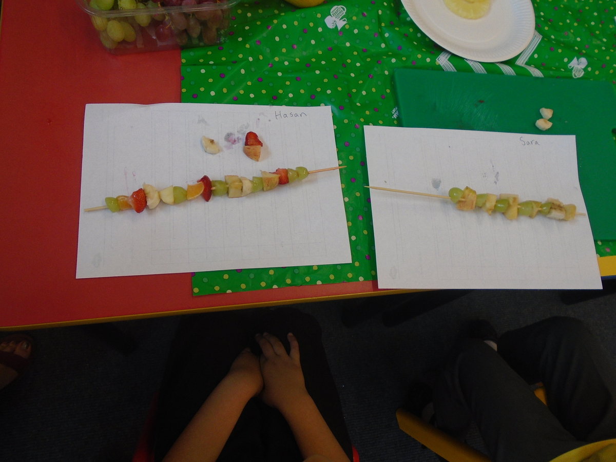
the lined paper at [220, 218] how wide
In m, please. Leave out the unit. 0.191
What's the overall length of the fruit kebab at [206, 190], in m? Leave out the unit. 0.295
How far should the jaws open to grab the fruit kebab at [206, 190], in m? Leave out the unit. 0.030
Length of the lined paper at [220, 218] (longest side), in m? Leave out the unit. 0.301
